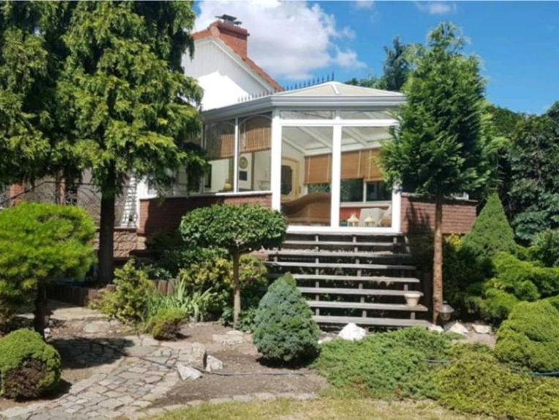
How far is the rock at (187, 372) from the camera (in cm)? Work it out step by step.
Edges: (175, 367), (202, 375)
Physical span ≈ 32.4 cm
Span in the image = √((202 − 175)² + (375 − 367)²) = 28 px
Focal length ≈ 520 px
Distance from the camera = focal length × physical span ÷ span in the image = 520 × 32.4 ÷ 28 = 601.7 cm
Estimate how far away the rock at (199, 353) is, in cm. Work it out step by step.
Edges: (198, 342), (198, 367)
Physical span ≈ 31.2 cm
Span in the image = 367 − 342 = 25 px
Distance from the camera = focal length × physical span ÷ span in the image = 520 × 31.2 ÷ 25 = 649.0 cm
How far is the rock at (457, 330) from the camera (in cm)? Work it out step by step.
Edges: (447, 328), (469, 332)
Physical span ≈ 36.2 cm
Span in the image = √((469 − 447)² + (332 − 328)²) = 22 px
Distance from the camera = focal length × physical span ÷ span in the image = 520 × 36.2 ÷ 22 = 855.6 cm
